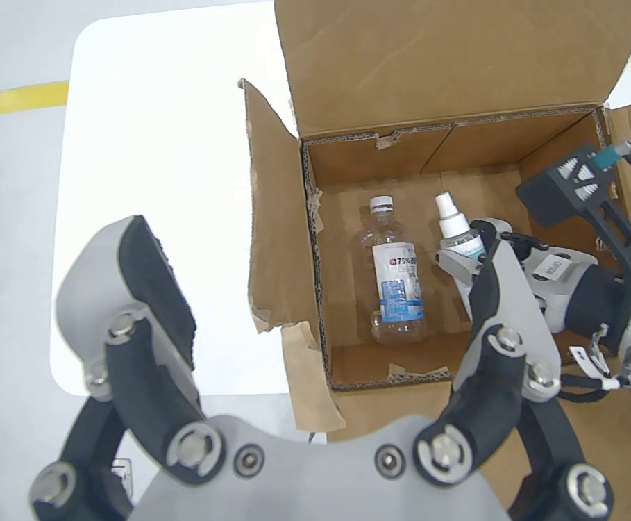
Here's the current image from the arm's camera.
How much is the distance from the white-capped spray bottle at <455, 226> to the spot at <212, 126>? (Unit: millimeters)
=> roughly 372 millimeters
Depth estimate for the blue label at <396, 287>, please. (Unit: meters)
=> roughly 0.392 meters
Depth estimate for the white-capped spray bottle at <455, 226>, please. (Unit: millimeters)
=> roughly 336 millimeters
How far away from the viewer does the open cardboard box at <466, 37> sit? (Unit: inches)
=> roughly 9.3 inches
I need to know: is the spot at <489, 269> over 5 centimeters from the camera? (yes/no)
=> yes
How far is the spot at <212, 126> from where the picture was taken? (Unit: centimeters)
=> roughly 48.2 centimeters
